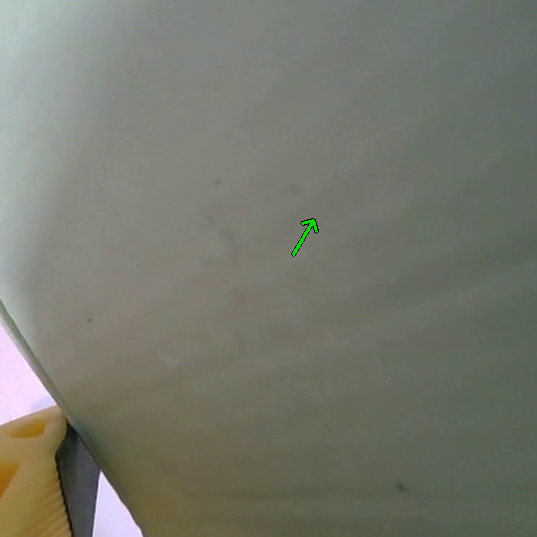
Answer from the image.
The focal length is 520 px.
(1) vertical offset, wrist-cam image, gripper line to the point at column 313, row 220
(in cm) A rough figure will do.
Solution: Up by 5 centimetres.
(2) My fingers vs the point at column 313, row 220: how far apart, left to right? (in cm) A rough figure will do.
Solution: Right by 1 centimetre.
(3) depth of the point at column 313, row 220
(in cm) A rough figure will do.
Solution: 5 centimetres.
